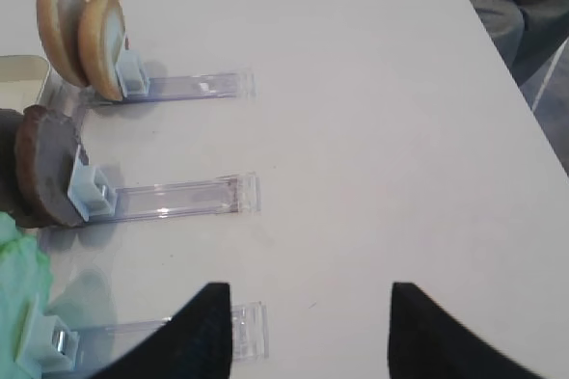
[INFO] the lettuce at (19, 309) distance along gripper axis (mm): 139
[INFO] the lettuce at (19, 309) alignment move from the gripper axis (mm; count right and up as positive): -172, -87
